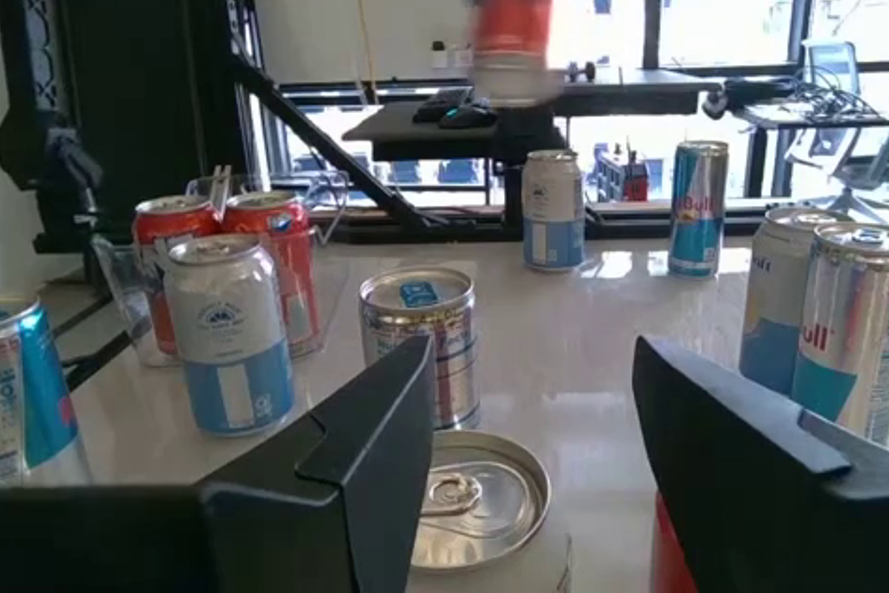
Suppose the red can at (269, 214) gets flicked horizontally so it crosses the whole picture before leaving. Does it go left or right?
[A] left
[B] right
[B] right
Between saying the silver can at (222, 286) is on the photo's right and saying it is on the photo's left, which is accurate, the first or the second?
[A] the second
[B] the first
[A] the second
